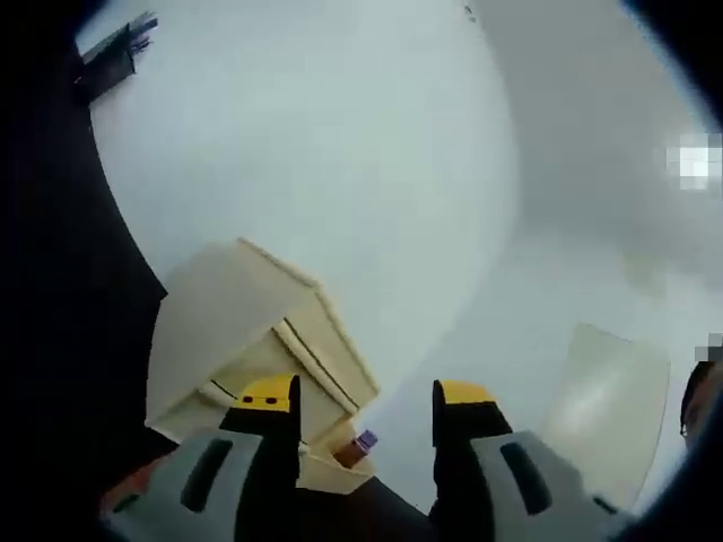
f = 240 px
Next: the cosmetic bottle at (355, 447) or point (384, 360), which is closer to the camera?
The cosmetic bottle at (355, 447) is in front.

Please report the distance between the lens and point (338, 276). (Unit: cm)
I'd estimate 48.6 cm.

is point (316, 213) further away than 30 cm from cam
yes

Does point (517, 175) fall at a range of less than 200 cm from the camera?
yes

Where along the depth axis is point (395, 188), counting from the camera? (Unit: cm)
The depth is 53.2 cm.

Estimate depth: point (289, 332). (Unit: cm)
Roughly 12.7 cm.

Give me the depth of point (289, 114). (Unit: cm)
Estimated at 32.6 cm.

